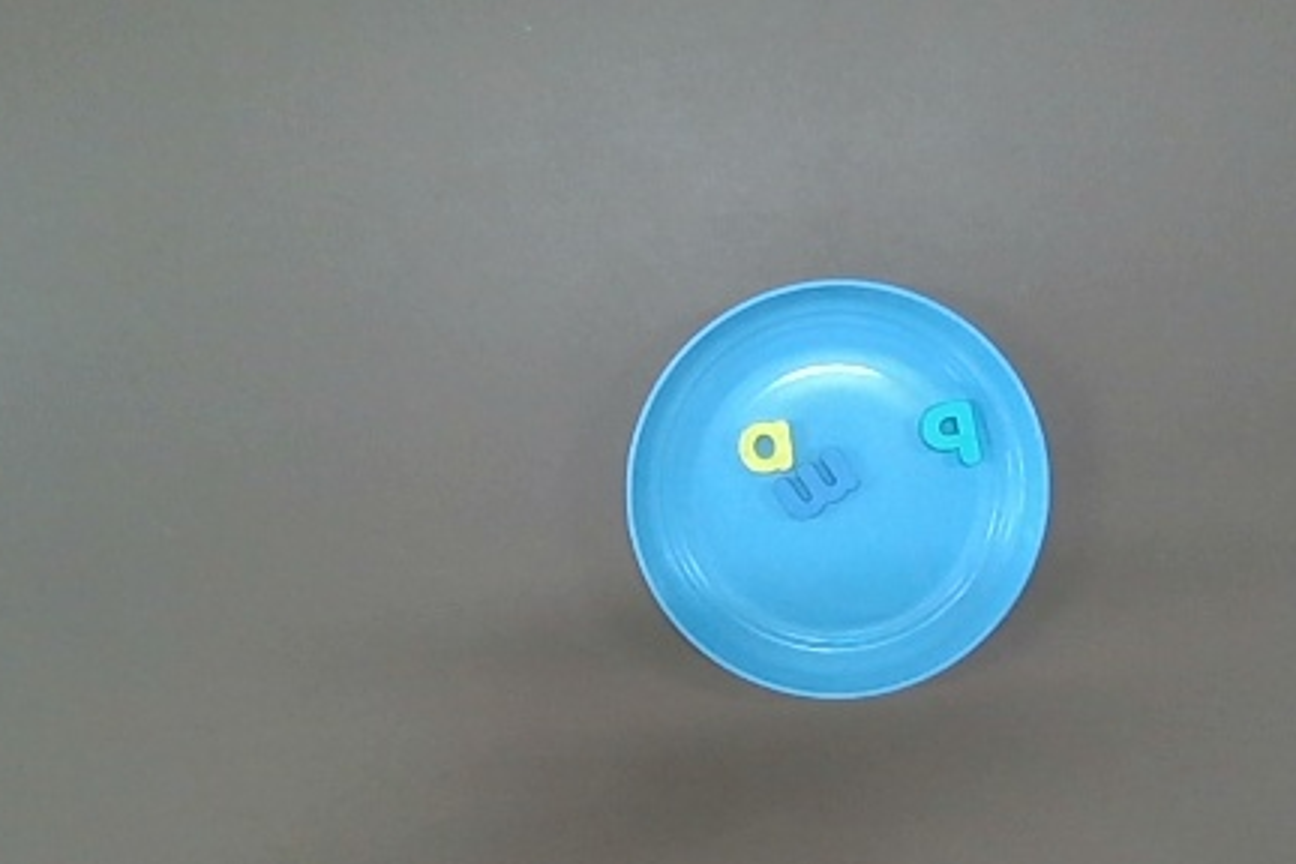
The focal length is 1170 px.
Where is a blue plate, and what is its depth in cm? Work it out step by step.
Position in the image: (841, 472)
Opposite edges: (628, 489), (1048, 489)
Size in the image = 1048 − 628 = 420 px
Actual size ≈ 19.7 cm
Depth = focal length × actual size / size in the image = 1170 × 19.7 / 420 = 54.9 cm
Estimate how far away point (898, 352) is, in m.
0.551
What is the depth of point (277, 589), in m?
0.572
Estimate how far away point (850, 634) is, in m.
0.573
